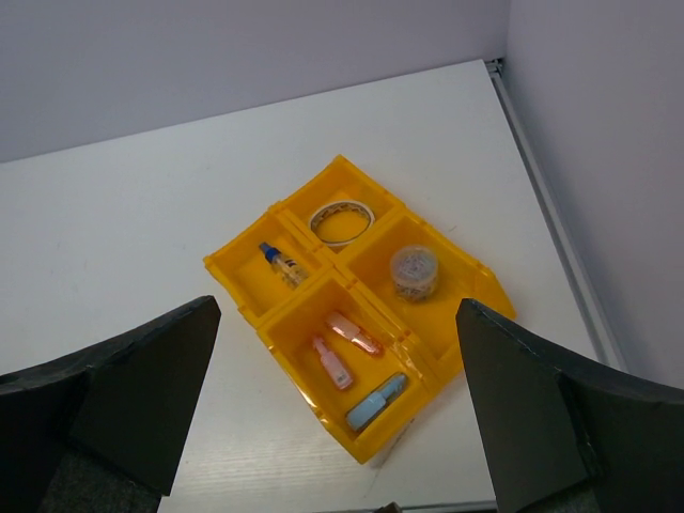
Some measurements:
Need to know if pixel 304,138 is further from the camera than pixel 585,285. Yes.
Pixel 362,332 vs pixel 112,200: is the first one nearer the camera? Yes.
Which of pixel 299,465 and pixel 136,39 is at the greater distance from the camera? Pixel 136,39.
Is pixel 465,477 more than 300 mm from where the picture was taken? Yes.
